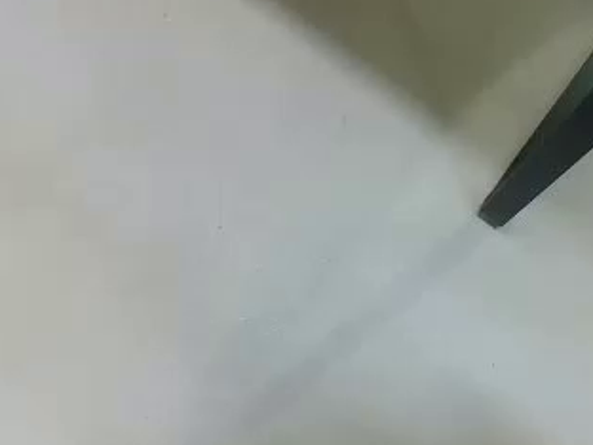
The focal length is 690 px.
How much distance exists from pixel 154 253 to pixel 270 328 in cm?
5.3

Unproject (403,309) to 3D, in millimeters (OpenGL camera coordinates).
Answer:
(41, -33, -257)

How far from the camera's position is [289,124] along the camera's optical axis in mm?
273

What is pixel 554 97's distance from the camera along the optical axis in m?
0.274

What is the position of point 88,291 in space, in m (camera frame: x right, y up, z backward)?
(-0.082, -0.026, -0.261)

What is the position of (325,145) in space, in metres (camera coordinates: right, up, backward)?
(0.011, 0.031, -0.271)

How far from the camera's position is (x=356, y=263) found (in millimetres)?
261

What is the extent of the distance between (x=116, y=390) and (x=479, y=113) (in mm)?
182

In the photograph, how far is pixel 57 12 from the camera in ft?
0.942

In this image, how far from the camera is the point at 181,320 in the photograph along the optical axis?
258 mm

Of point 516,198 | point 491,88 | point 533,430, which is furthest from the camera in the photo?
point 491,88

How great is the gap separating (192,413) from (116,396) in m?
0.031

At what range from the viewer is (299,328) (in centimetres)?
25.7

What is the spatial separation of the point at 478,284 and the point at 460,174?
0.147ft

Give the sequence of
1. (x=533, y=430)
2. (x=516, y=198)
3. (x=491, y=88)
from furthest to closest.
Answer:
1. (x=491, y=88)
2. (x=533, y=430)
3. (x=516, y=198)

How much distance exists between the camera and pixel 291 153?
0.888 ft

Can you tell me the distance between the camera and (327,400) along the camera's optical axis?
9.87 inches

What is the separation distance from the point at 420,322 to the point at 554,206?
0.073 meters

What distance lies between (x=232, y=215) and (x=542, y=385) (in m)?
0.138

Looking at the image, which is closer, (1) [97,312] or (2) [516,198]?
(2) [516,198]

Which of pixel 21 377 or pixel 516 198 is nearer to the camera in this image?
pixel 516 198

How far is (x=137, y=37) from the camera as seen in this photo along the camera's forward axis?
28.3 centimetres
